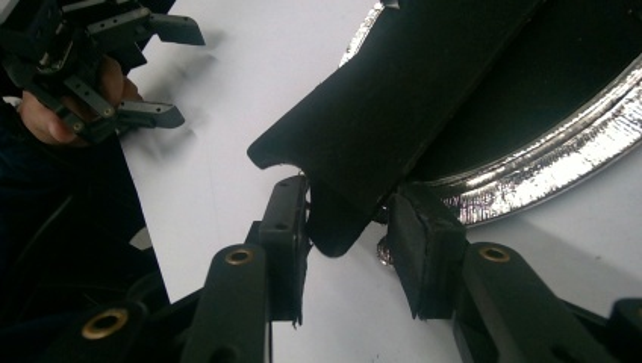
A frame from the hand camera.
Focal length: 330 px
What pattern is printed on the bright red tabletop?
The tabletop is plain white.

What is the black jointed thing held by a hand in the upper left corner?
It is a hand-held gripper with two jaws.

Please tell me the depth of the surface at (174, 289) as seen from the camera. Measure in cm. Digits only.
19.5

what depth is the surface at (636, 167) at
Measure in cm. Digits only.
8.8

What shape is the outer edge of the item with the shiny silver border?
Curved, round or oval

Find the depth of the silver-rimmed oval dish seen at (545, 171). Measure in cm. Digits only.
9.7

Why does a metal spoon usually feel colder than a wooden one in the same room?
Metal conducts heat away from your hand faster than wood does.

What's the depth to the surface at (639, 162), in cm? Digits only.
8.8

